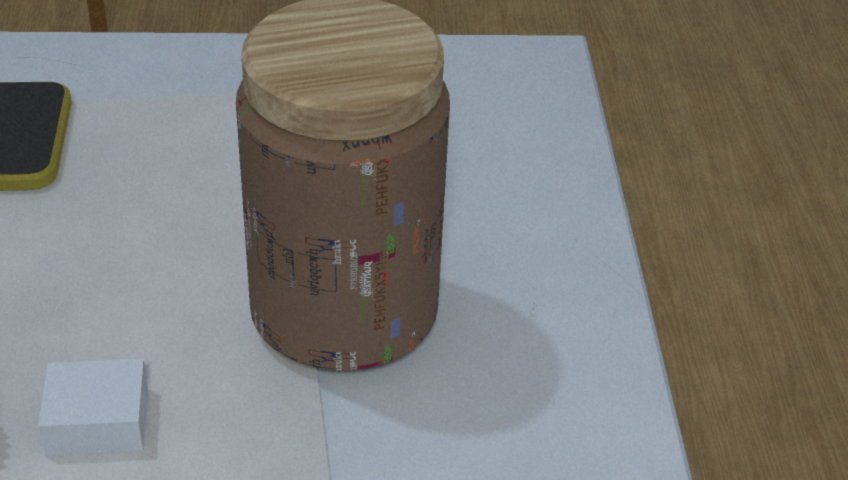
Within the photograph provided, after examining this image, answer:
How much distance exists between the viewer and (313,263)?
44.1 cm

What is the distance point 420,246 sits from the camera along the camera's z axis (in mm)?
451

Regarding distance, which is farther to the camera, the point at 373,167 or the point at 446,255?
the point at 446,255

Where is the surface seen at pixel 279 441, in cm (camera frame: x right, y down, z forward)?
(-4.9, 6.8, 45.6)

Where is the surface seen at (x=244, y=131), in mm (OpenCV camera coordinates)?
(-57, -34, 427)

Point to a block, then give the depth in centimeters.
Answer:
(93, 407), 44.4 centimeters

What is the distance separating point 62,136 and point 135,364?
5.91 inches

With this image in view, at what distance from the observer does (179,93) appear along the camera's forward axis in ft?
1.996

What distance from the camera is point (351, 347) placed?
0.466 metres

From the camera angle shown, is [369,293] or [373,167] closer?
[373,167]

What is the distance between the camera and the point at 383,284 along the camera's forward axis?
45.0 cm

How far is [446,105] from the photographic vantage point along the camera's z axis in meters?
0.436

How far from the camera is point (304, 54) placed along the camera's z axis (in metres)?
0.421

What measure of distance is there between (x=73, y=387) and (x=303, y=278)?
0.281ft

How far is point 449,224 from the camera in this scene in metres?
0.547

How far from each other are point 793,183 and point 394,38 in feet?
5.726

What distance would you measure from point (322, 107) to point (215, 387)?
0.123m
